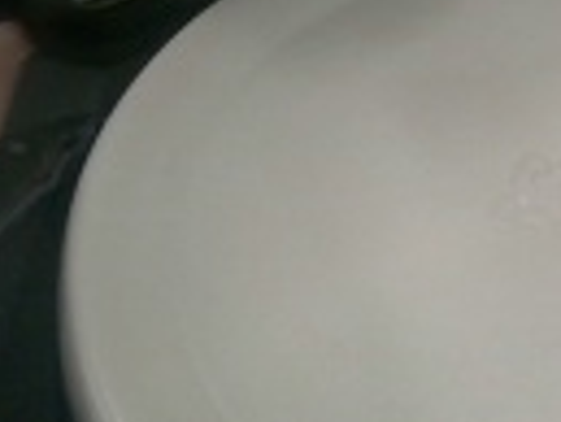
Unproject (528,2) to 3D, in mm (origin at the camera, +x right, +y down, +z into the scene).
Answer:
(23, -20, 85)

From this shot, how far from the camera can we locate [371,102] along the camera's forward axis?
0.268 feet

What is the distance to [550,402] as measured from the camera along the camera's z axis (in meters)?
0.065

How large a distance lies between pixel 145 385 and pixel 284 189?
1.9 cm

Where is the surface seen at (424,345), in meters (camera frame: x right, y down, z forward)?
(0.011, 0.010, 0.069)

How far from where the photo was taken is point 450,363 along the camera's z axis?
0.068 meters

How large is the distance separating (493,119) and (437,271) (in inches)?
0.61

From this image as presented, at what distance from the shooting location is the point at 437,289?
72mm

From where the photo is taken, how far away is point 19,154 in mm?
85

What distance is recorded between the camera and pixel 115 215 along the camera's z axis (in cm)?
7.7

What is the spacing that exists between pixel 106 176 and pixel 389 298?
2.5 centimetres

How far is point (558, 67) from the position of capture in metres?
0.081

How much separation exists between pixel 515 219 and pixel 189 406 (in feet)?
0.092

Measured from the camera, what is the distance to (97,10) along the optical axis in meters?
0.107

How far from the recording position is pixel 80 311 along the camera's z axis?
0.073m

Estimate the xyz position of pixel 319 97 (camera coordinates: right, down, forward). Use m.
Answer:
(0.004, -0.010, 0.082)

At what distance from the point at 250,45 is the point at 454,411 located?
0.125 feet
